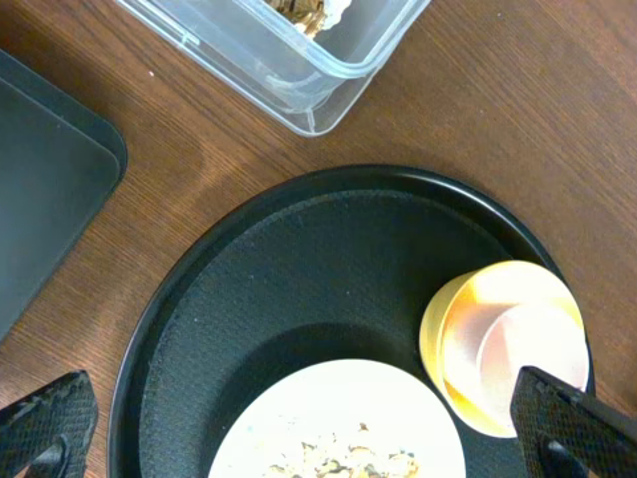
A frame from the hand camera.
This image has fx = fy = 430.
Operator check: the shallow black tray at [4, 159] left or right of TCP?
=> From what I can see, left.
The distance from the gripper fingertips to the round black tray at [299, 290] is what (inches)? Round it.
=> The round black tray at [299, 290] is 8 inches away.
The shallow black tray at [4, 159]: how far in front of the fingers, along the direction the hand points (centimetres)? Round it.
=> I'd say 18 centimetres.
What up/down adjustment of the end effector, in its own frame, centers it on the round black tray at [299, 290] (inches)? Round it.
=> For the arm to point straight at the round black tray at [299, 290], its up/down shift in gripper coordinates is 4 inches down.
